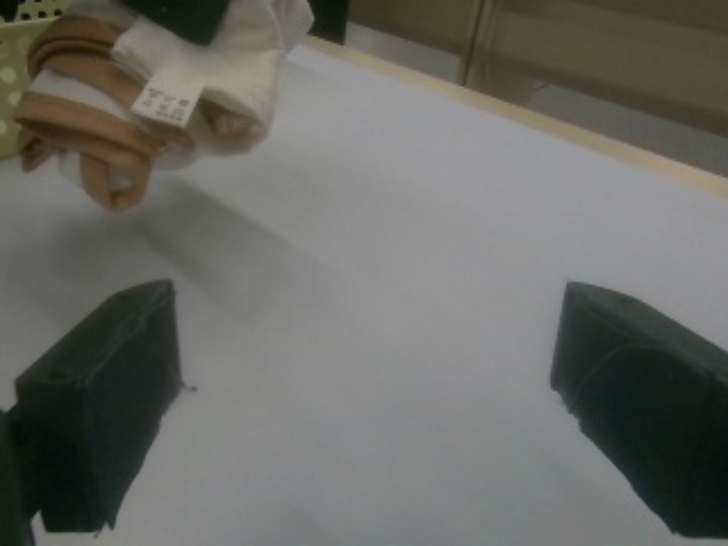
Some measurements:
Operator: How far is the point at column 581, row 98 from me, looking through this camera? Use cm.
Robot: 175 cm
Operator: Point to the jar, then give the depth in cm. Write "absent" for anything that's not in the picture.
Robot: absent
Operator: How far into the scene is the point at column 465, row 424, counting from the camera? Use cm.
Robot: 20 cm
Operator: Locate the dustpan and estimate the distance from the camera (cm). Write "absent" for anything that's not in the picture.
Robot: absent
